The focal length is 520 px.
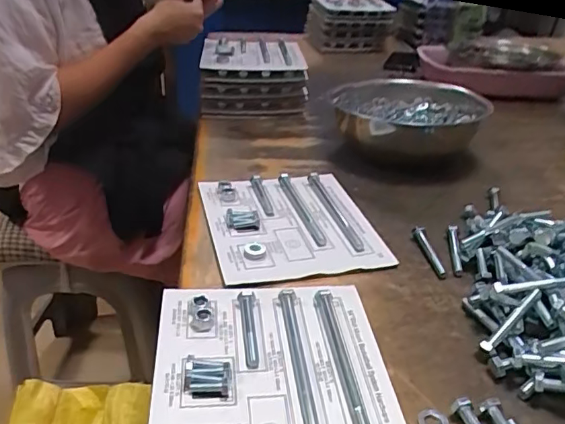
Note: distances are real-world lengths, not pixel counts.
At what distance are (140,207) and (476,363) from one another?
0.895 meters

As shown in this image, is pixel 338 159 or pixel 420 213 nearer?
pixel 420 213

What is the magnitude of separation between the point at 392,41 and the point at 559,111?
0.793 m

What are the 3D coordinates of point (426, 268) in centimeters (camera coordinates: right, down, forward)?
(16.2, 6.3, 58.5)

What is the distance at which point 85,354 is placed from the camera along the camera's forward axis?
1.485 m

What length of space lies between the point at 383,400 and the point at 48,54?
2.086ft

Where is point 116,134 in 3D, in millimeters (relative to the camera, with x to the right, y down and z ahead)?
(-294, -137, 928)

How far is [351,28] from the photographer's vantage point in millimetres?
1669

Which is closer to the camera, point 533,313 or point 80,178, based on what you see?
point 533,313

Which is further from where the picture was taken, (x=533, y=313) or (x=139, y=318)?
(x=139, y=318)

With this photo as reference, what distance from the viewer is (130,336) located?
102.4 centimetres

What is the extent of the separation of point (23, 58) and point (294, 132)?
18.83 inches

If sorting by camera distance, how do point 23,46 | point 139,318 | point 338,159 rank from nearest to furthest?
point 23,46 < point 338,159 < point 139,318

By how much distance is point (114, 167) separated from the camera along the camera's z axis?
1.051 m

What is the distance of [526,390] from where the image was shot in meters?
0.428

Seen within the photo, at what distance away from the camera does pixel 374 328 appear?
19.13 inches

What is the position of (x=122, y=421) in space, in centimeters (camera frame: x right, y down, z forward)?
(-22.9, 30.1, 75.0)

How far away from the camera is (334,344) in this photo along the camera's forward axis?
46.8 cm

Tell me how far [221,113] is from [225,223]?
16.25 inches

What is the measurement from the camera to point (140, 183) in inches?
43.41

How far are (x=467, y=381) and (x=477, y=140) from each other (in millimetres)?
581

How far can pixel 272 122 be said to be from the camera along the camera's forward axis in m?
1.007

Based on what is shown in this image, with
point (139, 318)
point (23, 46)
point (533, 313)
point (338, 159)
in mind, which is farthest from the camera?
point (139, 318)
